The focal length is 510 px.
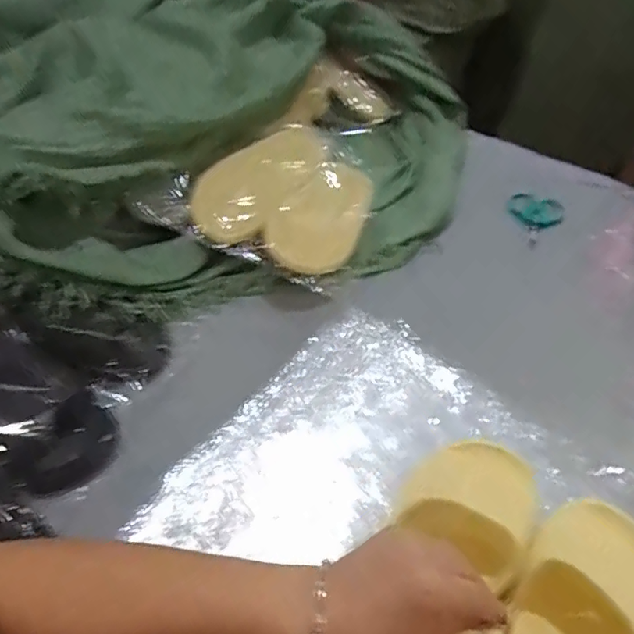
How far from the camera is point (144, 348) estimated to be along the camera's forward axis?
0.54 m

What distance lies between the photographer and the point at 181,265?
2.062 ft

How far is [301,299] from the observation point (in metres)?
0.65

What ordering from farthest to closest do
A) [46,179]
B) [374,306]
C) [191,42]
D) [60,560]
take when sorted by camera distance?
[191,42]
[374,306]
[46,179]
[60,560]

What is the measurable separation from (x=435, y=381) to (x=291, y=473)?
0.18 meters

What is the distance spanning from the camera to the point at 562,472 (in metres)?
0.48

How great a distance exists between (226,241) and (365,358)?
22.0 cm

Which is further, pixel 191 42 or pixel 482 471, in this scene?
pixel 191 42

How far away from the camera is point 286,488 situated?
45.6 centimetres

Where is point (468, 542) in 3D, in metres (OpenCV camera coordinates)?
(0.116, 0.173, 0.393)

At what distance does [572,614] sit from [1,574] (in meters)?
0.35

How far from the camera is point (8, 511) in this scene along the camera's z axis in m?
0.44

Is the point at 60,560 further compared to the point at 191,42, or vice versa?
the point at 191,42

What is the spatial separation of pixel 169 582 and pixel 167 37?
73.4cm

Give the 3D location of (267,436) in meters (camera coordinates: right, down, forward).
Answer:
(-0.047, 0.112, 0.482)

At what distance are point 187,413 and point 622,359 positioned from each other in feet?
1.72

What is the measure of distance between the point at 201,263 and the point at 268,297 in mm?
94

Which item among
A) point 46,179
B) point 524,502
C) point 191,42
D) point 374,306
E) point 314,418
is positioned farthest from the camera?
point 191,42

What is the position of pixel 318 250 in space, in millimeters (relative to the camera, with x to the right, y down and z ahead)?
(3, -84, 648)

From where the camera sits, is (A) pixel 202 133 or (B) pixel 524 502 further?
(A) pixel 202 133

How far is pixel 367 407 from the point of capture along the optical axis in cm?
51.8

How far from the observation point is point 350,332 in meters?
0.56

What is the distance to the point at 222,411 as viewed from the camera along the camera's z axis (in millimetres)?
531
